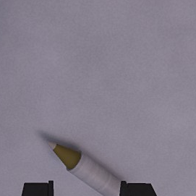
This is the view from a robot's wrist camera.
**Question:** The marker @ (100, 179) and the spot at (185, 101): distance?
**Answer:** 2.1 inches.

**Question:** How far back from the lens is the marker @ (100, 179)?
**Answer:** 6.8 inches.

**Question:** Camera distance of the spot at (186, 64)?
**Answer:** 6.3 inches.

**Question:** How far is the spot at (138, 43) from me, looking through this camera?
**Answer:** 6.1 inches.

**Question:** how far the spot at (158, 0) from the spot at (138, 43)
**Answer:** 0.7 inches.

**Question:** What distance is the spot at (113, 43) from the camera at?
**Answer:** 6.0 inches.

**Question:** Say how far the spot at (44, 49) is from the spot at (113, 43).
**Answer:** 1.1 inches.

